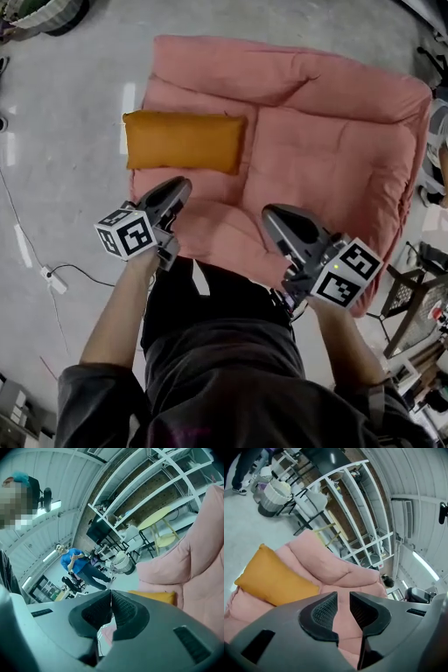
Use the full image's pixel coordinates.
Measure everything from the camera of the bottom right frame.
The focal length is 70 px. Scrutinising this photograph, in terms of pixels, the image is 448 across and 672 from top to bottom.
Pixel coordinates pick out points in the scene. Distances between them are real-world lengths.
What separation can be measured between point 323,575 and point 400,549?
412.2 centimetres

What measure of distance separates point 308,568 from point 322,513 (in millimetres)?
2120

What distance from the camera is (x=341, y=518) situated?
1924 mm

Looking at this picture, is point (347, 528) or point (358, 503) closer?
point (358, 503)

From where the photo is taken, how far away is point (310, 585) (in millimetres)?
341

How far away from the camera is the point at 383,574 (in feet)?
13.085

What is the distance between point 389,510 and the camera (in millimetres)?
1579

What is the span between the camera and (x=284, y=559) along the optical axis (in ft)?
1.014

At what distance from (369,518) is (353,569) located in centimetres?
152.5

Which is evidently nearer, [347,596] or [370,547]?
[347,596]

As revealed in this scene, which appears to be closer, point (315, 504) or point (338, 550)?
point (315, 504)

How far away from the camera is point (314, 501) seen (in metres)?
1.023

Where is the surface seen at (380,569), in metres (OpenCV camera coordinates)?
(2.738, 0.604, 3.601)

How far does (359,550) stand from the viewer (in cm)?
193.3

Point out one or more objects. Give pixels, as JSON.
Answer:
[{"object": "pillow", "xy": [271, 577]}]

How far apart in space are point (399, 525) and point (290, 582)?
10.109 feet

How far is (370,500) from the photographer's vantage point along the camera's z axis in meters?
1.416

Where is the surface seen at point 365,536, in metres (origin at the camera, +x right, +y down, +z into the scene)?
(1.072, -0.867, 2.204)
